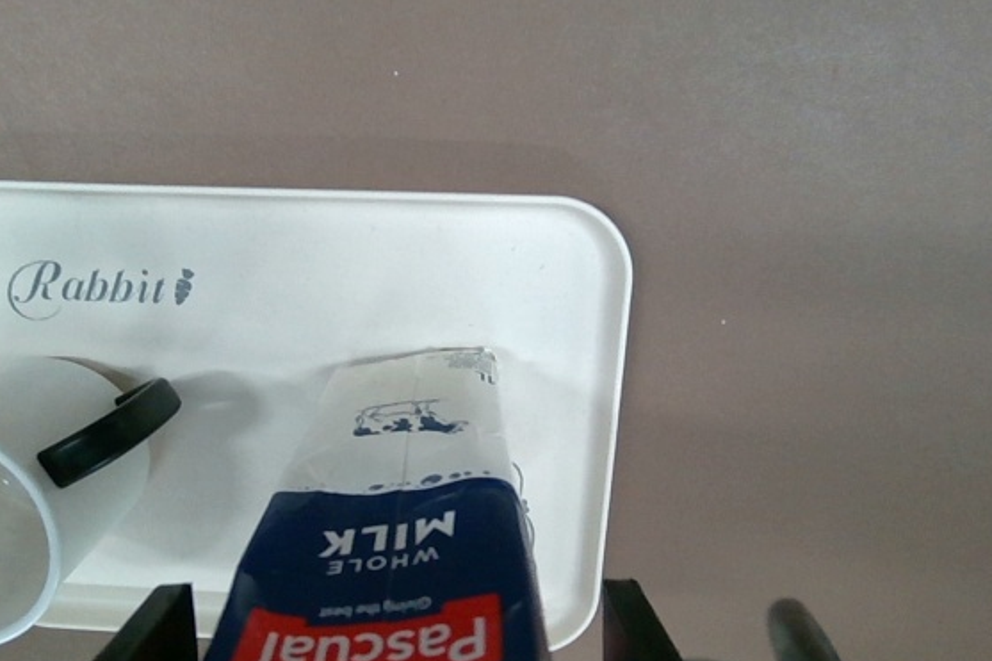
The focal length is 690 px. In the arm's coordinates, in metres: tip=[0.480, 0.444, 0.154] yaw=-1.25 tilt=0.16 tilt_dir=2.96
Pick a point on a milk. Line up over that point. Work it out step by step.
Milk: pixel (387, 597)
Going straight down, the gripper lands at: (443, 385)
Error right in the picture ≈ 0.003 m
Error up in the picture ≈ 0.018 m, after correcting for the viewing angle (in raw pixels, the point is below the landing spot)
Picture right, in the arm's axes = (cos(yaw), sin(yaw)) = (cos(-1.25), sin(-1.25)) = (0.315, -0.949)
Picture up, in the arm's axes = (-sin(yaw), cos(yaw)) = (0.949, 0.315)
Move = error right * picture right + error up * picture up = 0.003 * (0.315, -0.949) + 0.018 * (0.949, 0.315) = (0.018, 0.003) m
New position = tip + move = (0.480, 0.444) + (0.018, 0.003) = (0.498, 0.447) m
Distance to move = sqrt(0.018^2 + 0.003^2) = 0.018 m
Lined up before moving (within 0.02 m)? 0.018 < 0.02, so yes
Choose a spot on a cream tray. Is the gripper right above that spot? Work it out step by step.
Cream tray: pixel (316, 268)
Going straight down, the gripper lands at: (443, 385)
Error right in the picture ≈ -0.054 m
Error up in the picture ≈ 0.054 m
Picture right, in the arm's axes = (cos(yaw), sin(yaw)) = (cos(-1.25), sin(-1.25)) = (0.315, -0.949)
Picture up, in the arm's axes = (-sin(yaw), cos(yaw)) = (0.949, 0.315)
Move = error right * picture right + error up * picture up = -0.054 * (0.315, -0.949) + 0.054 * (0.949, 0.315) = (0.034, 0.068) m
New position = tip + move = (0.480, 0.444) + (0.034, 0.068) = (0.514, 0.512) m
Distance to move = sqrt(0.034^2 + 0.068^2) = 0.076 m
Lined up (within 0.02 m)? 0.076 >= 0.02, so no
